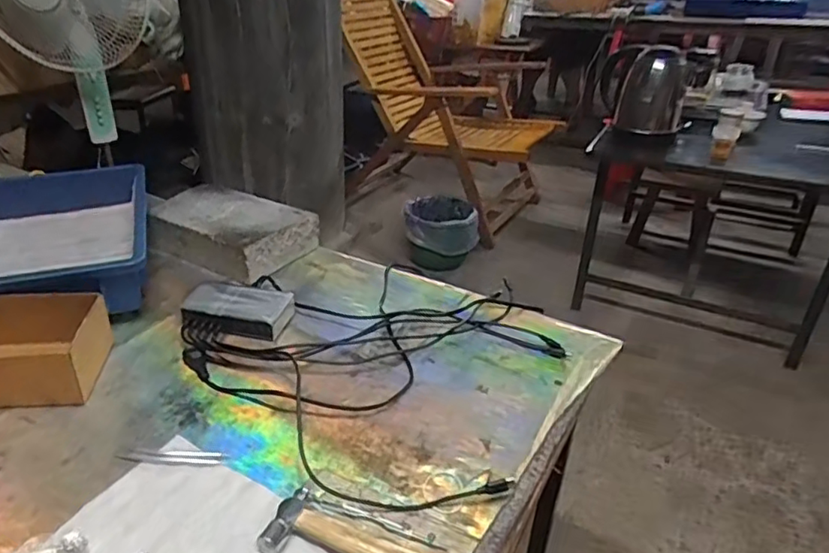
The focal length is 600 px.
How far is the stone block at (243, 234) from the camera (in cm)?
93.7
